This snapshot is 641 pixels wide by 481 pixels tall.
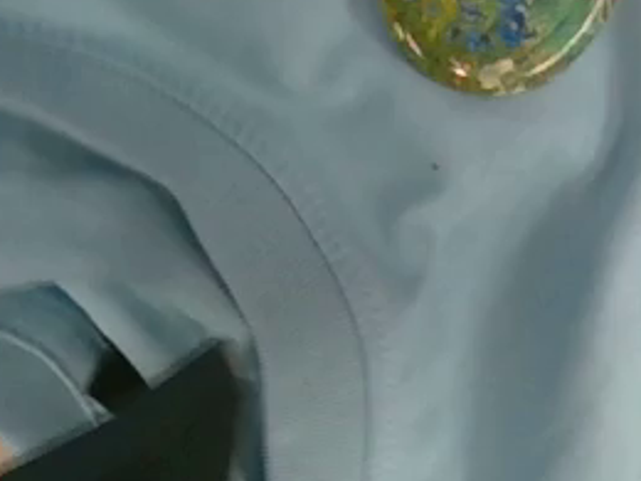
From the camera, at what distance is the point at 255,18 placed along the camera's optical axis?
182mm

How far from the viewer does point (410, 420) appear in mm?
202

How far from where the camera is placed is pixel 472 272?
0.199 metres

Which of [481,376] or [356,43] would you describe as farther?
[481,376]

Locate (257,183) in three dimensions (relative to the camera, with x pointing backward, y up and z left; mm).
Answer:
(-189, 10, 10)

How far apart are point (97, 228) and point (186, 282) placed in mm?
17

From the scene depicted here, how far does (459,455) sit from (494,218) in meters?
0.047

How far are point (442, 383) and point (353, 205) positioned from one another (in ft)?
0.127

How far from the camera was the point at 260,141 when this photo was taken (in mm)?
187

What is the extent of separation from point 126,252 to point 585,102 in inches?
3.30

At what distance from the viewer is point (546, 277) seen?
0.661ft

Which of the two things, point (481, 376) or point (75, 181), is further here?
point (481, 376)

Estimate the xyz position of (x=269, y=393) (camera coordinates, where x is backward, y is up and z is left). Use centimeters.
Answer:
(-19.5, -2.7, 0.8)

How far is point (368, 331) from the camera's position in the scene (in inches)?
7.77

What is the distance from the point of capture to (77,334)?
18.3cm

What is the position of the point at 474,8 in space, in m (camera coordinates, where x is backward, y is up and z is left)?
(-0.171, 0.038, -0.025)

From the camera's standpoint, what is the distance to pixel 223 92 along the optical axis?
0.184 metres

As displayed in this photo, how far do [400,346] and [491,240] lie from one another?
2.6 centimetres

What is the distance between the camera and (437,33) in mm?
172
